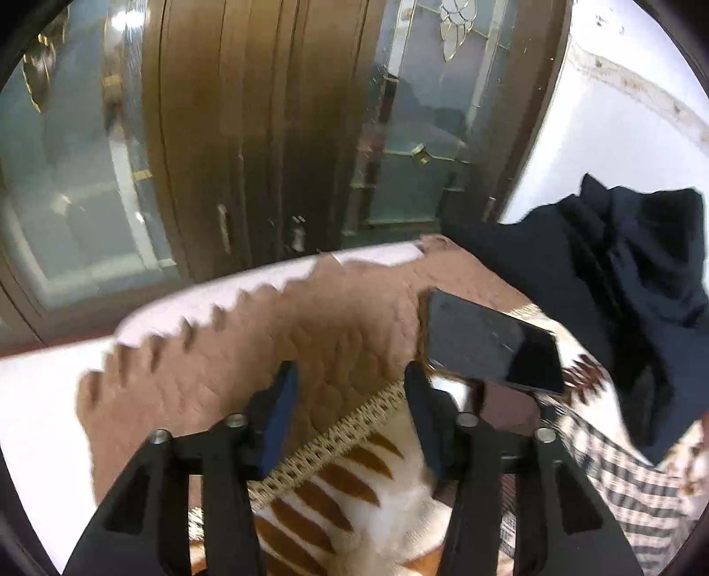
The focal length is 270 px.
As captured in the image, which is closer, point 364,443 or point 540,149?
point 364,443

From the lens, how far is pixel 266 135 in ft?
1.36

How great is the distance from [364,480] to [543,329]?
20.1 centimetres

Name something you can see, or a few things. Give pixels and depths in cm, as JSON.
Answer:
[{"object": "phone", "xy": [488, 346], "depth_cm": 17.7}, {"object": "glazed wooden door", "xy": [265, 133], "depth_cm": 41.0}]

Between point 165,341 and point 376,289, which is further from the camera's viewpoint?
point 376,289

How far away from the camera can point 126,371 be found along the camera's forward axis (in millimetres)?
122

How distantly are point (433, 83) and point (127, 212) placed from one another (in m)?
0.70

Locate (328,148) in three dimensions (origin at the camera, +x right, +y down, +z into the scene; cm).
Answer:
(-4.8, -28.9, 47.5)

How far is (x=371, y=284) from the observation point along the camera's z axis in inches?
7.57

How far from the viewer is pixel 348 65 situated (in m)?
0.36

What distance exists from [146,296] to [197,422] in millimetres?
615

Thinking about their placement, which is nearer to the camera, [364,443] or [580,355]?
[364,443]

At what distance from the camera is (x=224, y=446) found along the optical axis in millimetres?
64

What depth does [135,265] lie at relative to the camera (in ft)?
1.58

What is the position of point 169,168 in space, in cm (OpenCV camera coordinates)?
(-33.3, -23.2, 37.2)

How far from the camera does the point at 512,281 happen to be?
24.5cm

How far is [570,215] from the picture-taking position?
0.848 ft

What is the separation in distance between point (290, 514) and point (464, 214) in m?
0.84
